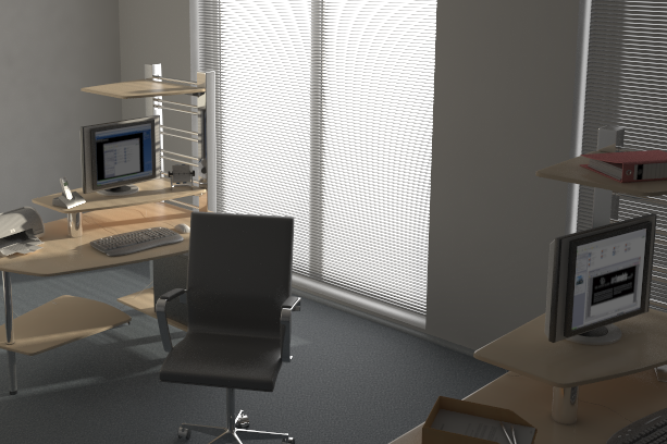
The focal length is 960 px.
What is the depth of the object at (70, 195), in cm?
527.6
